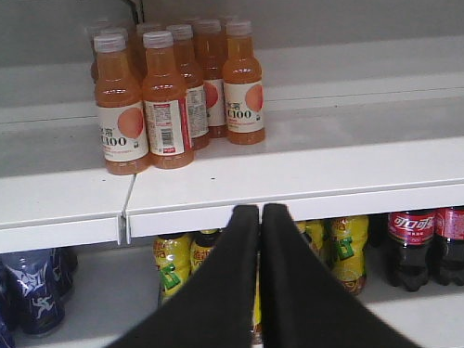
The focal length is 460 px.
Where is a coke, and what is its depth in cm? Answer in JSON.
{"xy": [412, 235], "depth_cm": 79.8}
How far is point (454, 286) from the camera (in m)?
0.853
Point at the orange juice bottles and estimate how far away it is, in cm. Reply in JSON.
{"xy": [170, 100], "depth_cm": 65.0}
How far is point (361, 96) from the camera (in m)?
0.931
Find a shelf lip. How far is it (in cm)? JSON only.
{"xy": [336, 194], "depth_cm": 60.1}
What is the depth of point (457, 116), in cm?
84.0
